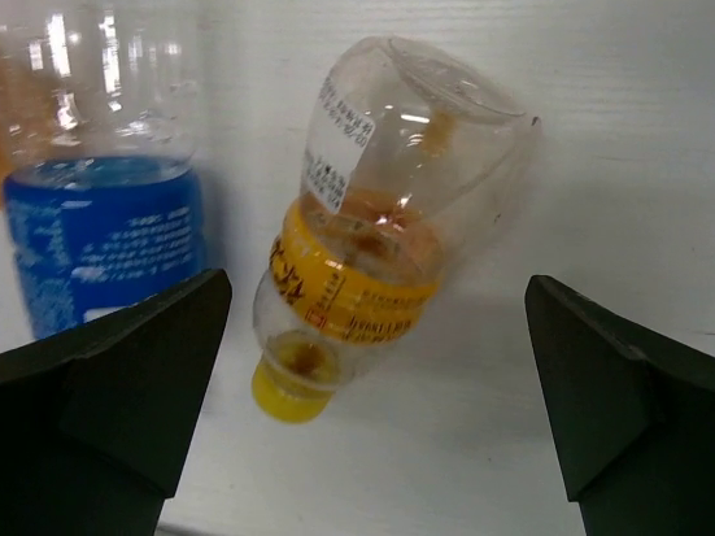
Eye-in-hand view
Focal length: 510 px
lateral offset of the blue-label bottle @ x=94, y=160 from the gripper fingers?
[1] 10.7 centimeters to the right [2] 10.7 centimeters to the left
2
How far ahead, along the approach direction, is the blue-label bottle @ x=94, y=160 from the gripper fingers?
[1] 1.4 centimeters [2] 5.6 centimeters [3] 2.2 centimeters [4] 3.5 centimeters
2
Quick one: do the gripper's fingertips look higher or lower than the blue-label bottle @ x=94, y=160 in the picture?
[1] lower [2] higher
1
